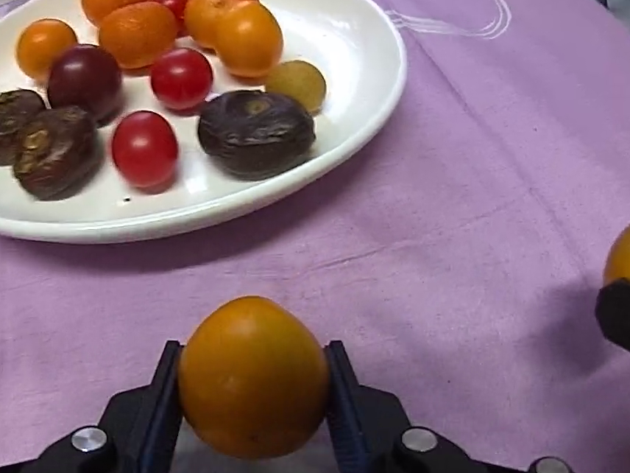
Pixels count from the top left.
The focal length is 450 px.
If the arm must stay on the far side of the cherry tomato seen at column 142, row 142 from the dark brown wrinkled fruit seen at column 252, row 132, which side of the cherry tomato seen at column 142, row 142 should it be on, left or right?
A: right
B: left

B

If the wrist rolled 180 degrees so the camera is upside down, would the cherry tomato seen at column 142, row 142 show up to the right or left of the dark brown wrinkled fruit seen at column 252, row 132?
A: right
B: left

A

